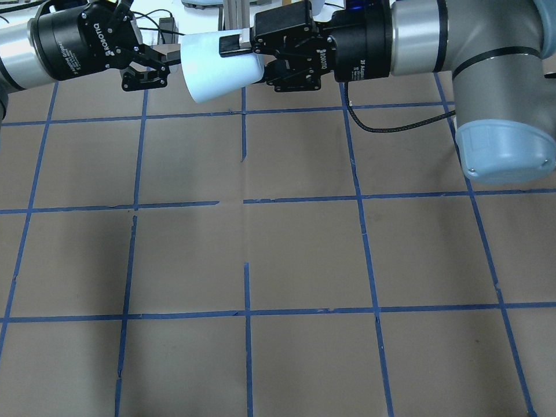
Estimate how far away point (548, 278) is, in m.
0.79
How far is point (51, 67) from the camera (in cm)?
47.3
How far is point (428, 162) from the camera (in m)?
0.90
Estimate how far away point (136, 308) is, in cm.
80.2
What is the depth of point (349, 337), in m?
0.76
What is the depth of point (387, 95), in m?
0.98
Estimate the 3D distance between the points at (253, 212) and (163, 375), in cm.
36.7
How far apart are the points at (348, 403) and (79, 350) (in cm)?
50.7
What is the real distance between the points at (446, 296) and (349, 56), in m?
0.57
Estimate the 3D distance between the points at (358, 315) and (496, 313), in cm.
26.1
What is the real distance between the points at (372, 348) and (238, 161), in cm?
47.8
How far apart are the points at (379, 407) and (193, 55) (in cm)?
65.0
